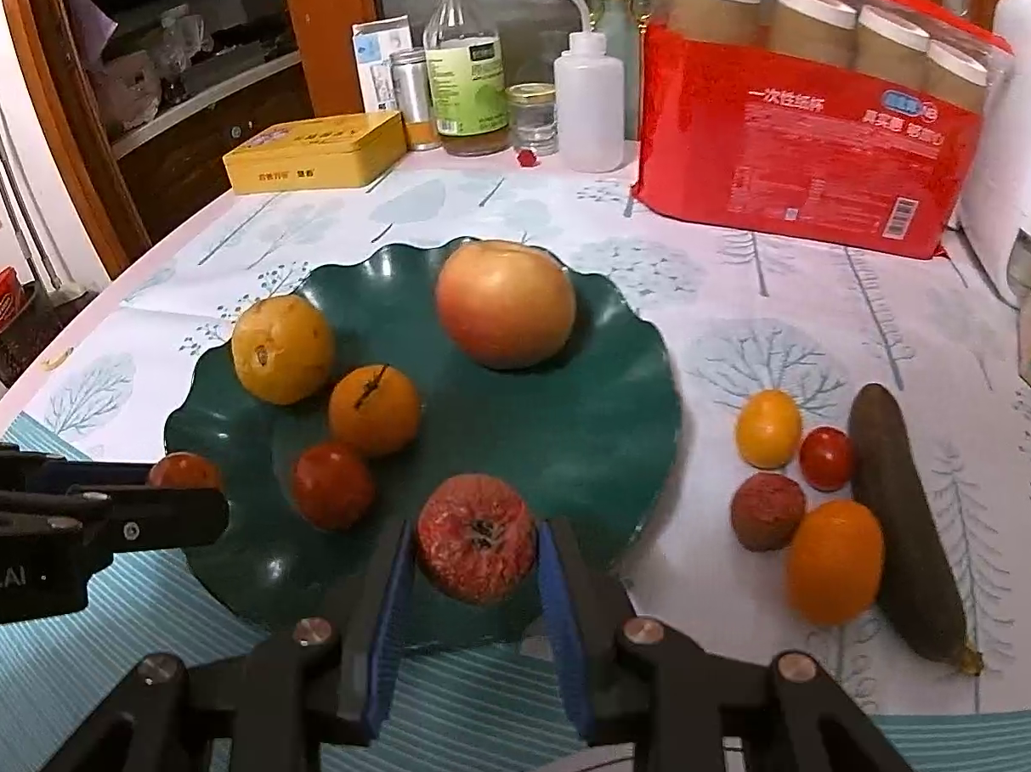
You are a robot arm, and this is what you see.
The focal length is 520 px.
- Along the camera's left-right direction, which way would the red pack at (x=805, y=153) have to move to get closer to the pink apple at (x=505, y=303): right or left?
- Left
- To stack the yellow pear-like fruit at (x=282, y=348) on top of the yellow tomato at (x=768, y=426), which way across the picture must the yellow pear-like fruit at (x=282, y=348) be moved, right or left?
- Right
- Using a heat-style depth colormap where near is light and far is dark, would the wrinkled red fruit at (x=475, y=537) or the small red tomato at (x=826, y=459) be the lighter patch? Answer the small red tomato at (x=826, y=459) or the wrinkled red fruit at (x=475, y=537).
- The wrinkled red fruit
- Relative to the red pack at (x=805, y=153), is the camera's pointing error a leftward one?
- Yes
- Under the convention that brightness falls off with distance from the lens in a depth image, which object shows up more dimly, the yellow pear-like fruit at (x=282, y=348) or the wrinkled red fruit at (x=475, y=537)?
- The yellow pear-like fruit
